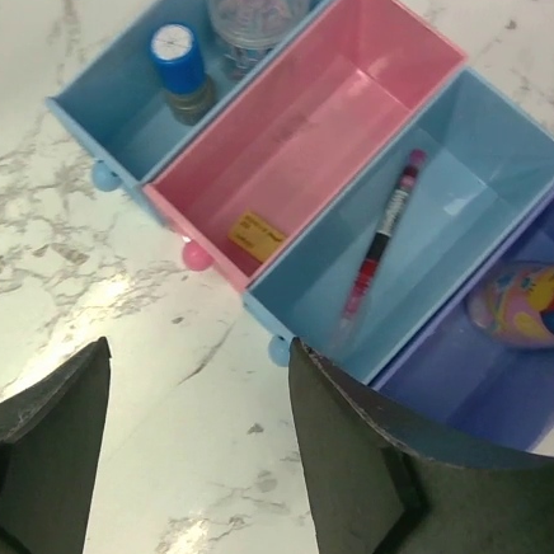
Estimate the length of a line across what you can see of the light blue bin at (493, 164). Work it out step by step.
Actual span ≈ 7.4 cm
Edge pixels: (348, 185), (457, 289)
Span in pixels = sqrt((457 - 348)^2 + (289 - 185)^2) = 151 px
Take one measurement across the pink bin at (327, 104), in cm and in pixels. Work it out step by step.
Actual span ≈ 17.5 cm
Edge pixels: (184, 249), (413, 15)
Span in pixels = sqrt((413 - 184)^2 + (249 - 15)^2) = 327 px
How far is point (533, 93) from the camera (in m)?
0.322
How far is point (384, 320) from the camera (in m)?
0.306
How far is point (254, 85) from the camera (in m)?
0.262
